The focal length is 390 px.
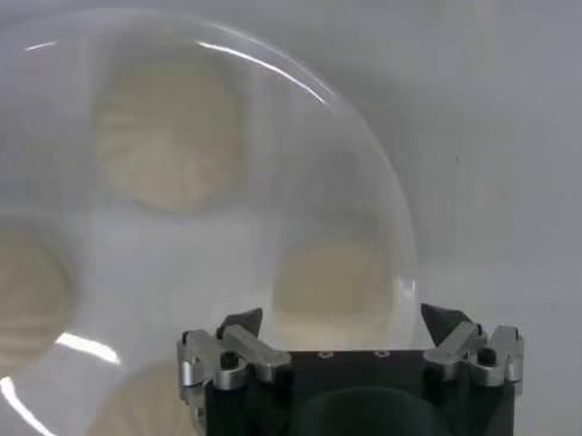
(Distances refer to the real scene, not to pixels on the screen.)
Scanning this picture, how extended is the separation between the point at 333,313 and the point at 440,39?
0.724 feet

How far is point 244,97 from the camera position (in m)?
0.250

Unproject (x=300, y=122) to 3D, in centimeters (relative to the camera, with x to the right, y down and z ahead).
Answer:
(0.7, -6.2, 25.6)

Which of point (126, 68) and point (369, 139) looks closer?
point (126, 68)

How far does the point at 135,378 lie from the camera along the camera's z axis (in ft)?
0.808

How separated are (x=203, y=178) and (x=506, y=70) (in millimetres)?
254

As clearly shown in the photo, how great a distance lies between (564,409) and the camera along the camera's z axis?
329mm

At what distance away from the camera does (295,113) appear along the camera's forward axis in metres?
0.255

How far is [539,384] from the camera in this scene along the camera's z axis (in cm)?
32.1

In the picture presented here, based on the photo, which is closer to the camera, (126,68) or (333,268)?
(126,68)

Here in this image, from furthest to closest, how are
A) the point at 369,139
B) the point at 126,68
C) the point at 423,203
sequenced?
the point at 423,203 > the point at 369,139 > the point at 126,68

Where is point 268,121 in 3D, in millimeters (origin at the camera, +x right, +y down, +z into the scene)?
(-14, -62, 254)

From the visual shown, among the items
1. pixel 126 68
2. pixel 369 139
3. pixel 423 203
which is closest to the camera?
pixel 126 68

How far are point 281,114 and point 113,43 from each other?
0.101 meters

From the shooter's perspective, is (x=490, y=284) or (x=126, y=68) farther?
(x=490, y=284)

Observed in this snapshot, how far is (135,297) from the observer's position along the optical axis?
0.246 m

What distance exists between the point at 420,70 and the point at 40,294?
290 millimetres

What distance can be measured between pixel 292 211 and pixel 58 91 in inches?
5.87

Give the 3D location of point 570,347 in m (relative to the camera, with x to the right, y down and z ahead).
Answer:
(0.253, 0.118, 0.327)

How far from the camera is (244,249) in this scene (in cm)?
25.9

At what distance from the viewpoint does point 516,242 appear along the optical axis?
310mm

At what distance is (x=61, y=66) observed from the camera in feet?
0.737
